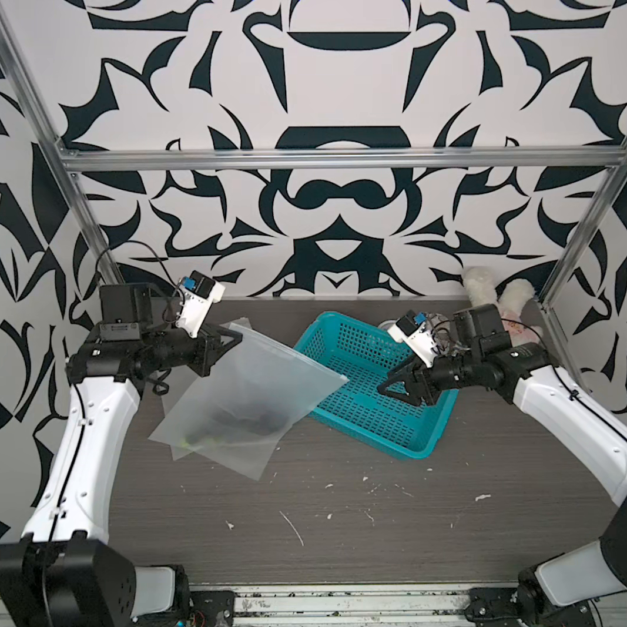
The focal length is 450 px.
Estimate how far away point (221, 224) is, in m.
1.075
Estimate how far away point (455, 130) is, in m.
0.914
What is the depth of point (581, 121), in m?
0.901
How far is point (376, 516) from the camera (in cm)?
86.4
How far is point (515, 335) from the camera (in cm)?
102.2
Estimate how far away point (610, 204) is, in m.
1.010
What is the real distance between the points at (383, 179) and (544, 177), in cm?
35.6
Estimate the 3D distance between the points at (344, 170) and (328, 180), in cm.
4.5
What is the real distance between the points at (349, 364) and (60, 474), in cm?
72.9
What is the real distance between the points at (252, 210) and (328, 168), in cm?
20.6
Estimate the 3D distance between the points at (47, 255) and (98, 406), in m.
0.596
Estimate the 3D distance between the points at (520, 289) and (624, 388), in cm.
32.5
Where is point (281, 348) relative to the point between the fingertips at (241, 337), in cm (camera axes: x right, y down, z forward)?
6.5, 1.8, 3.3
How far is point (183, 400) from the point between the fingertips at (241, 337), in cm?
18.2
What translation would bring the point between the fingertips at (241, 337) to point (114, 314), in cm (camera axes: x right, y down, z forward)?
-13.3, -2.7, -17.1
